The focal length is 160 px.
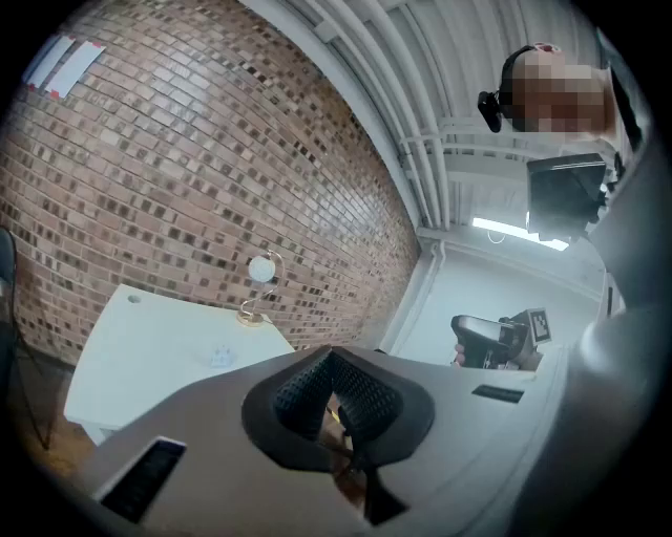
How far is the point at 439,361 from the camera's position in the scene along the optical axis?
7.368 feet

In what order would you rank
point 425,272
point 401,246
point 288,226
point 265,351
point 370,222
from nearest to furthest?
1. point 265,351
2. point 288,226
3. point 370,222
4. point 401,246
5. point 425,272

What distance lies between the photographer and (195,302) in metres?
0.666

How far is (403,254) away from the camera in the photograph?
8.055 ft

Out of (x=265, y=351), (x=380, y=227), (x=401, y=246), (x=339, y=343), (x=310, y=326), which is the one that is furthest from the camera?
(x=401, y=246)

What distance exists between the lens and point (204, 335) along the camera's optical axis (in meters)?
0.498

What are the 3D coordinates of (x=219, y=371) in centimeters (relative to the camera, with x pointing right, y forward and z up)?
(-35.5, 38.8, -34.4)

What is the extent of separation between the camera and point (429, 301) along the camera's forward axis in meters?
2.696

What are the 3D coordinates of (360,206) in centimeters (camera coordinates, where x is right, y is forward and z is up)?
(26.5, 134.9, 52.6)

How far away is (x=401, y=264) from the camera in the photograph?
250.8 cm

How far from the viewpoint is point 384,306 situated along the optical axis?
8.228 feet

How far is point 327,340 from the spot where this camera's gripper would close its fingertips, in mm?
1676

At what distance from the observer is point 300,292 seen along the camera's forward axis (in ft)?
3.800

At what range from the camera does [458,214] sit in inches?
92.86

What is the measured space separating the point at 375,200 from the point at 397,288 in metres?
1.790

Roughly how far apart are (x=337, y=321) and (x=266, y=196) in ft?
4.471

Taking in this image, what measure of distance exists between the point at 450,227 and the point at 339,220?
236.4cm

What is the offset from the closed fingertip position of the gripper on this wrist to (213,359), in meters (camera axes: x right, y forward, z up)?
(-0.388, 0.288, -0.254)

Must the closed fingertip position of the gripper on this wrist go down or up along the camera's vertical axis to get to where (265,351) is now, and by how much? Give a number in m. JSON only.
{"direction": "down", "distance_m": 0.331}

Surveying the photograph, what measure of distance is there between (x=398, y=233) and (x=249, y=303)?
1.990 metres

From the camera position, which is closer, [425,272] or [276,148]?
[276,148]

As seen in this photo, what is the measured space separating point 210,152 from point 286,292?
36.09 inches

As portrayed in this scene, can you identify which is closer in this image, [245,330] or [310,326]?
[245,330]

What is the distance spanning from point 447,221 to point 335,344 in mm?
2459

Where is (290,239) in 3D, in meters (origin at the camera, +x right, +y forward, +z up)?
(-0.256, 0.972, 0.159)

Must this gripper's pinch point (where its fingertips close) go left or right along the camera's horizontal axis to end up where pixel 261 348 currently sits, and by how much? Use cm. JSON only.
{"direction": "left", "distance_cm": 31.5}

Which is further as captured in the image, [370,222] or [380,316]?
[380,316]
